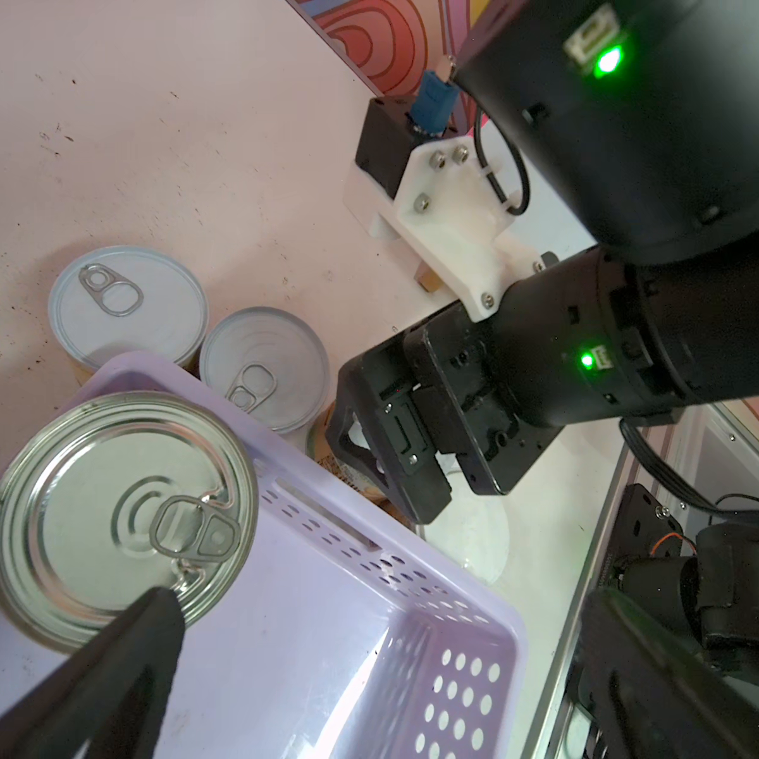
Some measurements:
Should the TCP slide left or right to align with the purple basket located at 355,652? left
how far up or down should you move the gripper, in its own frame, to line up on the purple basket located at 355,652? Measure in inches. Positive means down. 7.1
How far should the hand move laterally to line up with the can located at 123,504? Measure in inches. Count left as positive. 3.7
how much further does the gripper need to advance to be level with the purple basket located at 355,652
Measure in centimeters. 10.2
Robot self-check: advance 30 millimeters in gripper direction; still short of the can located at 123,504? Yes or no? Yes
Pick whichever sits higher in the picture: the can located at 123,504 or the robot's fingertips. The can located at 123,504
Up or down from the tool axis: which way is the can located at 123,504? down
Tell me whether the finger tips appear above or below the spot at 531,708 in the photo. Above
